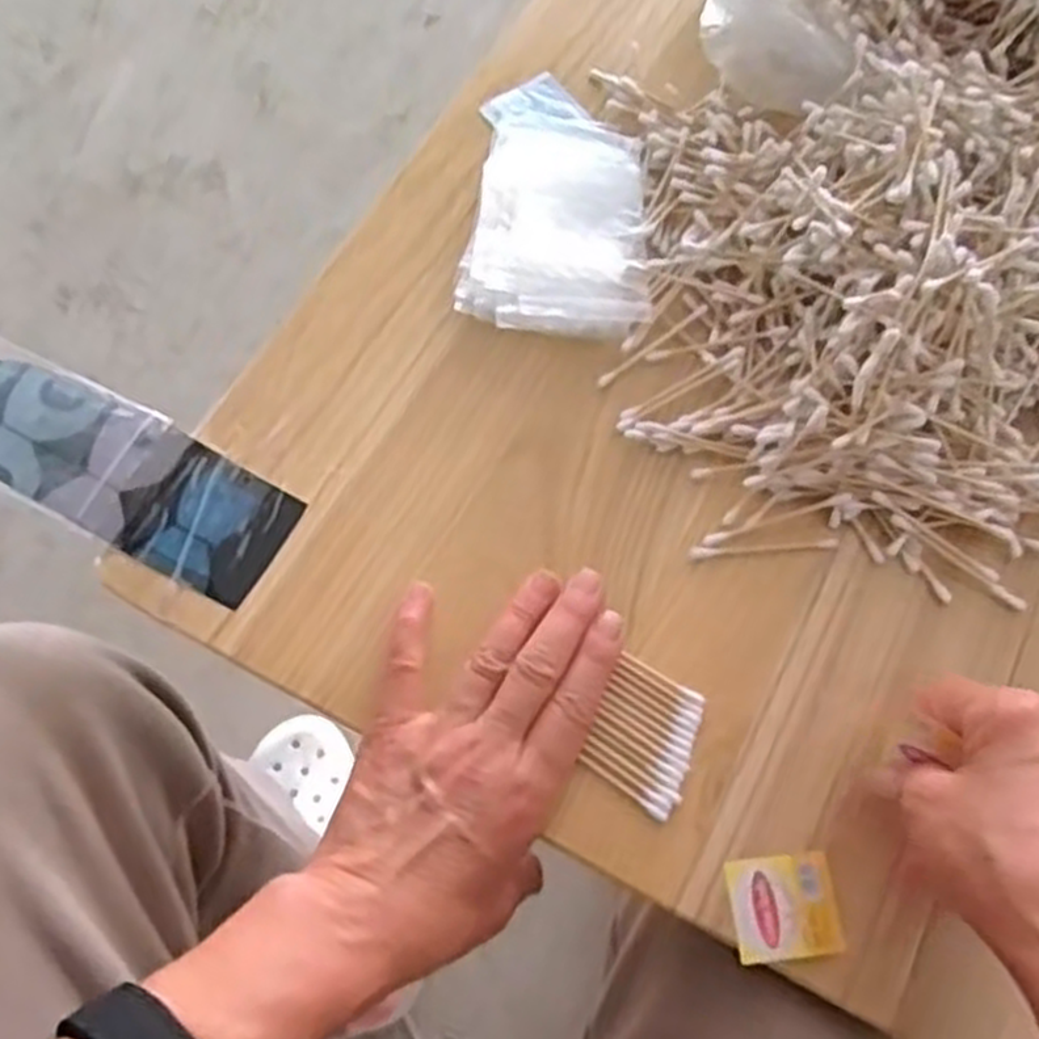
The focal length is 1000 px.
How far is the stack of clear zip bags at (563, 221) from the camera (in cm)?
53.6
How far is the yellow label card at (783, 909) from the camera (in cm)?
40.9
